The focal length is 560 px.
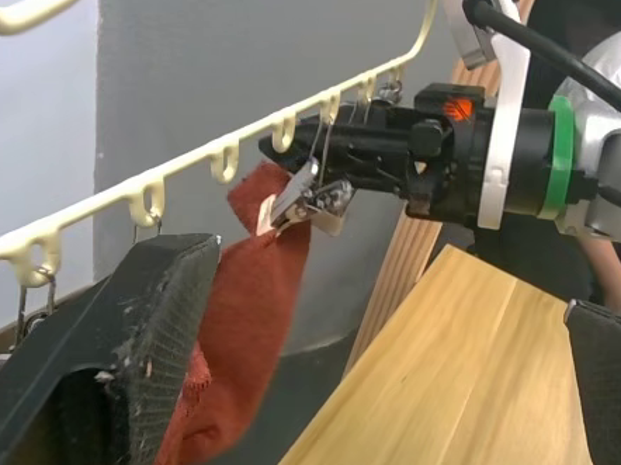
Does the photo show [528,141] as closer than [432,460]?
Yes

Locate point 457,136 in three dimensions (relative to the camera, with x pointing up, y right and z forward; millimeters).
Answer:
(43, 67, 249)

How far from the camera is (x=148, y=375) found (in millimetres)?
71

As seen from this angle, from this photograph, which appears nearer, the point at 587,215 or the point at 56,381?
the point at 56,381

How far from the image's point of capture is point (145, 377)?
70mm

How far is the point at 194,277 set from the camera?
89mm

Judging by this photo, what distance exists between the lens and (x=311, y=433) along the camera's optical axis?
15.89 inches

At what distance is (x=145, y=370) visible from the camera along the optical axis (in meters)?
0.069

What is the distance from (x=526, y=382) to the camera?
17.94 inches

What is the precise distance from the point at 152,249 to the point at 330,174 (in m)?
0.189

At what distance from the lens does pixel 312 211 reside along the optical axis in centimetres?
26.6

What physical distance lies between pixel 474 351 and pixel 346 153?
0.295 m

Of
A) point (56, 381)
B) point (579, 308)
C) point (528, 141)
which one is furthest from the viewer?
point (528, 141)

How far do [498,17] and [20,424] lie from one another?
0.663 feet

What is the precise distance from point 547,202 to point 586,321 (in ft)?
0.522

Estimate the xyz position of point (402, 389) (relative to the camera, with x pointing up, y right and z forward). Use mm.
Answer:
(-129, 75, 444)

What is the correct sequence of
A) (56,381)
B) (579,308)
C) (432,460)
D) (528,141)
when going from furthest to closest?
(432,460)
(528,141)
(579,308)
(56,381)

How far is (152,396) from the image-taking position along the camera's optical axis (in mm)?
73

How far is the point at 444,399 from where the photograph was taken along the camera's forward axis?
0.435m

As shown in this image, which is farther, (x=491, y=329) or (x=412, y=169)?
(x=491, y=329)

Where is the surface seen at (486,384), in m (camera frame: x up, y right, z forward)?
(-0.129, 0.149, 0.452)

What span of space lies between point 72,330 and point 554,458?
1.368ft
